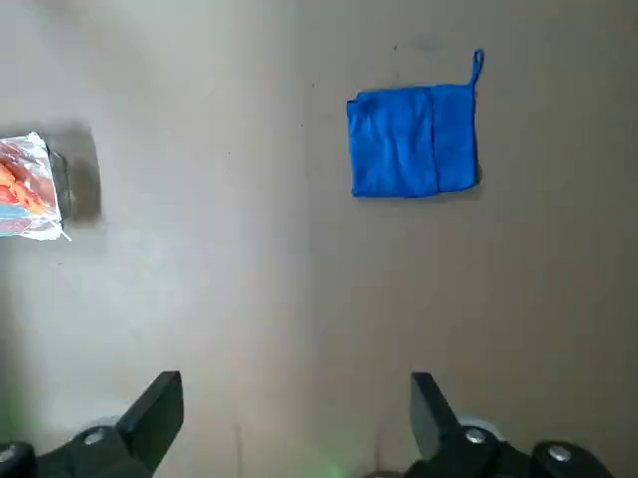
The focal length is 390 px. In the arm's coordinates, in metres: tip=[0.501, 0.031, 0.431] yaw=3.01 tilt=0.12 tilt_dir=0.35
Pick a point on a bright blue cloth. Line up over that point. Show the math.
Bright blue cloth: pixel (413, 143)
Where the gripper would land: (346, 228)
Gap right in the image ~ 0.093 m
Gap up in the image ~ 0.120 m
Image right, in the arm's axes = (cos(yaw), sin(yaw)) = (cos(3.01), sin(3.01)) = (-0.991, 0.131)
Image up, in the arm's axes = (-sin(yaw), cos(yaw)) = (-0.131, -0.991)
Move = gap right * image right + gap up * image up = 0.093 * (-0.991, 0.131) + 0.120 * (-0.131, -0.991) = (-0.108, -0.107) m
Goal = tip + move = (0.501, 0.031) + (-0.108, -0.107) = (0.393, -0.076) m
Distance to move = sqrt((-0.108)**2 + (-0.107)**2) = 0.152 m
Already lined up (within 0.02 m)? 0.152 >= 0.02, so no
